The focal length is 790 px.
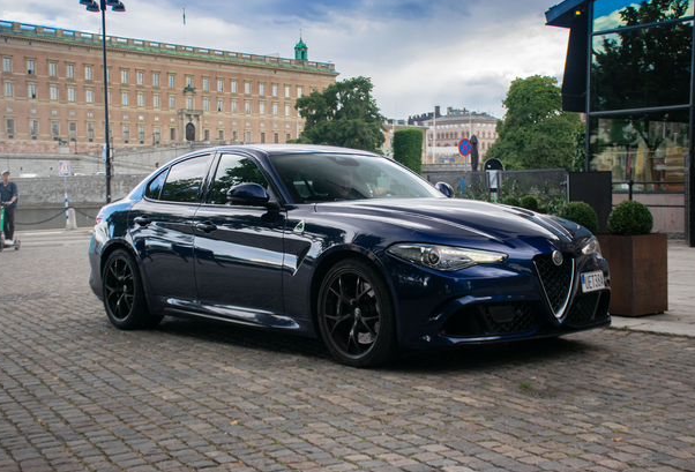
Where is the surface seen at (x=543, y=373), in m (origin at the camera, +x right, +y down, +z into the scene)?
(1.20, 0.84, 4.82)

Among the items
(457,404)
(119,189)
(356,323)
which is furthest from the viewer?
(119,189)

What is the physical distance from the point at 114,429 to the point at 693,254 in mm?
12218

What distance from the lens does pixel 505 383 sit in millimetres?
4551

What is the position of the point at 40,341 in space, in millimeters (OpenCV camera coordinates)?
(-2525, 865, 6505)

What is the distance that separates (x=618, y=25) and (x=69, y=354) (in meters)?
17.5

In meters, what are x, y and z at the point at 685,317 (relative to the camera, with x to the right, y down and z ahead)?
(3.02, 0.73, 7.03)

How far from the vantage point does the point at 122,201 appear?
728cm

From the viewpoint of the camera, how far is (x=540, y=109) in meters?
65.2

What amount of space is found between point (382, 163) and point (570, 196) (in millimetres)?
8006

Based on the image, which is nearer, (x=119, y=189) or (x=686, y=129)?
(x=686, y=129)

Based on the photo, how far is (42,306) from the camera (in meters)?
8.68

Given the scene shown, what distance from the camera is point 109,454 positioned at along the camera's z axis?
3.42m

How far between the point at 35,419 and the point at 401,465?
2.02 metres

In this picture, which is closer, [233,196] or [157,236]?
[233,196]

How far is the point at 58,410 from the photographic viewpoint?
4.22m

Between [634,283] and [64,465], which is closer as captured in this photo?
[64,465]

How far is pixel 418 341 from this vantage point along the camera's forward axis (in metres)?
4.67

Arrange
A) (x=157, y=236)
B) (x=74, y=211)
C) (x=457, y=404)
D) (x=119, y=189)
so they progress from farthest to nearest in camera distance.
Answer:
(x=119, y=189), (x=74, y=211), (x=157, y=236), (x=457, y=404)

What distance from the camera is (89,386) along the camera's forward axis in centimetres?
479

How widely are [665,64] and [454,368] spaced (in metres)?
16.0

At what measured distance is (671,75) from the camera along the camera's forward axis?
18509 millimetres

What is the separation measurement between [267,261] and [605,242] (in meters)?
3.37
